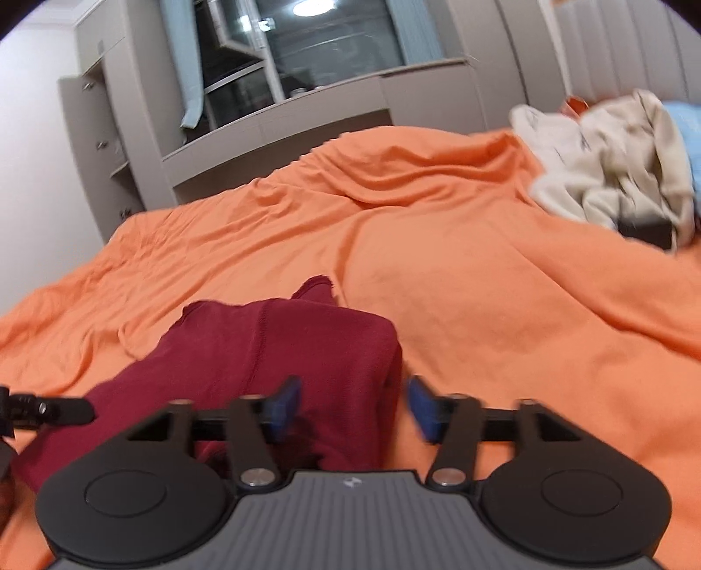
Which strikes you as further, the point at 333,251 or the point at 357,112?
the point at 357,112

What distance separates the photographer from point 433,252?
28.4 centimetres

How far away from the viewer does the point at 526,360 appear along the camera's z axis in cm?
18.0

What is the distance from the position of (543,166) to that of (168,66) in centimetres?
250.3

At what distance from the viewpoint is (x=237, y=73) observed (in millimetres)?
1889

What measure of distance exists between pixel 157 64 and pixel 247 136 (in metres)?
1.093

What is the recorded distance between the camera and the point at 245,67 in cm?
187.2

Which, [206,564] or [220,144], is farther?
[220,144]

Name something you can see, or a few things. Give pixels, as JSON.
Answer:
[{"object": "window", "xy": [285, 66]}]

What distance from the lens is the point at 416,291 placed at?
259 mm

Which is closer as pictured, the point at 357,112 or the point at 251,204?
the point at 251,204

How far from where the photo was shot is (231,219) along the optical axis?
822 millimetres

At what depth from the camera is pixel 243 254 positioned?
1.914 ft

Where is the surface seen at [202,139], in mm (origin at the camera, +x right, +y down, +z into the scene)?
(-875, -948, 1549)

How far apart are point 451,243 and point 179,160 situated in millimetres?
1932

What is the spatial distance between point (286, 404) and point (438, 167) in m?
0.600

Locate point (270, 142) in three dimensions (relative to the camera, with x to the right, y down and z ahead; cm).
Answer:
(-44.6, -86.6, 155.0)

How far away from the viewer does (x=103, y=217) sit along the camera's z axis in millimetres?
1657
